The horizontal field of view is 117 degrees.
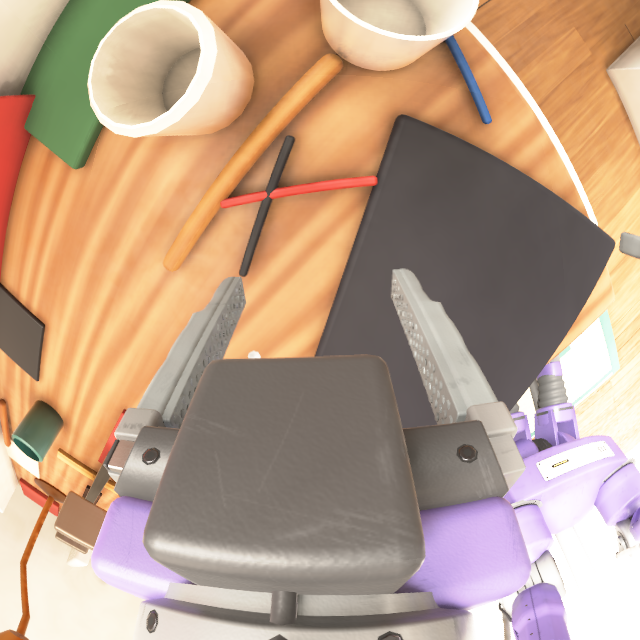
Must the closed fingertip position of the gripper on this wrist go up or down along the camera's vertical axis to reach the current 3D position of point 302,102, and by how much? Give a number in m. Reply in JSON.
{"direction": "up", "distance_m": 0.145}

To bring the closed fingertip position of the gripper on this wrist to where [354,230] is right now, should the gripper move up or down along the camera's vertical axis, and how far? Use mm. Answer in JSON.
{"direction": "up", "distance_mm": 60}

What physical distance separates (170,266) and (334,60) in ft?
0.736

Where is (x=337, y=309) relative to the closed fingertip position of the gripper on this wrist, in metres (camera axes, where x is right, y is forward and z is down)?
(0.018, 0.125, 0.009)

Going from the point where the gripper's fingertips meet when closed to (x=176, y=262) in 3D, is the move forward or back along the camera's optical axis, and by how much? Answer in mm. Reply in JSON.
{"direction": "forward", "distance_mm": 96}

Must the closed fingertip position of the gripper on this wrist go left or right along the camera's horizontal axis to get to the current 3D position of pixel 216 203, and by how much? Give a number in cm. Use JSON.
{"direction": "left", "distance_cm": 8.4}

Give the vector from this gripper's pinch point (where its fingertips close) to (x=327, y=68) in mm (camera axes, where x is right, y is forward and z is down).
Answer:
(7, 10, -167)

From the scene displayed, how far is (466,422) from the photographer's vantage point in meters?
0.062

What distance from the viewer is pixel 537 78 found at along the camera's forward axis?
671 mm

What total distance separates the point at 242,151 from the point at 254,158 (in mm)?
11

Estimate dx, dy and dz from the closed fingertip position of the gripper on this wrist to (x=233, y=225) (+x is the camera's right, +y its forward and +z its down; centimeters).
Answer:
(-7.6, 9.5, -6.6)

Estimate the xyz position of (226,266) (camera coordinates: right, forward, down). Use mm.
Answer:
(-89, 284, -51)

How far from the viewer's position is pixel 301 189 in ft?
0.760

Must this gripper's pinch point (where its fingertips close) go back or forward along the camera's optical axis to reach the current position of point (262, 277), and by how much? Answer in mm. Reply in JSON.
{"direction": "forward", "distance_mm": 123}

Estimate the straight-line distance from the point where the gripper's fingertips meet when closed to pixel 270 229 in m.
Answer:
0.123

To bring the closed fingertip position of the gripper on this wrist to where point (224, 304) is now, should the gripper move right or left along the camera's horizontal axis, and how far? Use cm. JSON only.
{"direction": "left", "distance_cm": 4.2}

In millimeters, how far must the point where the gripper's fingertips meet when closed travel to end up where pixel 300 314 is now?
146

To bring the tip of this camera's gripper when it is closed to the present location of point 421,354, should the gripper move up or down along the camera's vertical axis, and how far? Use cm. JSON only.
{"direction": "down", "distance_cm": 3.1}

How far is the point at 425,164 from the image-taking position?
0.219m
